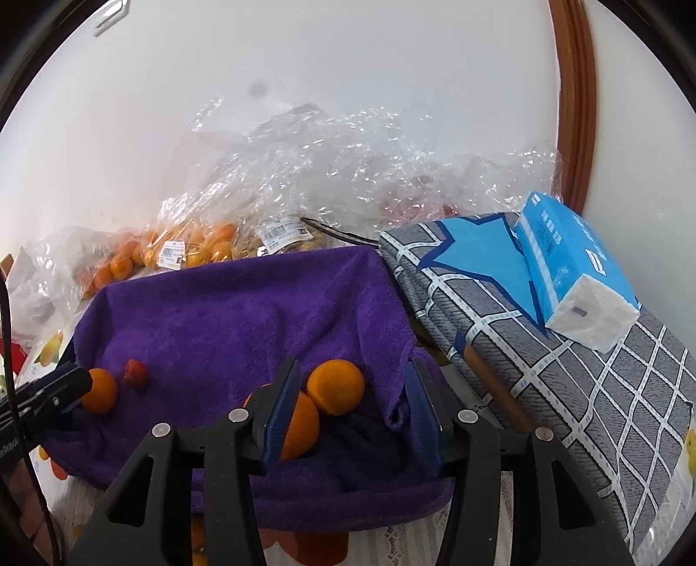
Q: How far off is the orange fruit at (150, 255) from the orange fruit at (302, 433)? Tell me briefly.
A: Straight line: 35 centimeters.
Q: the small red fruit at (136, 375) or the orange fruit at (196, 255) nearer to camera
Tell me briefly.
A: The closer one is the small red fruit.
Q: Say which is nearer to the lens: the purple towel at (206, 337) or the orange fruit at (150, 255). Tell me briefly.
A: Pretty sure it's the purple towel.
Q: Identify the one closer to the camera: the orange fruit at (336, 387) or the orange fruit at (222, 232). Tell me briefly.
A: The nearer one is the orange fruit at (336, 387).
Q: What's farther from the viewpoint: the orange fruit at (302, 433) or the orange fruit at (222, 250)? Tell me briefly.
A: The orange fruit at (222, 250) lies farther out.
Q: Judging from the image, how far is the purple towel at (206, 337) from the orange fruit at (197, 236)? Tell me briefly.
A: Roughly 16 centimeters in a straight line.
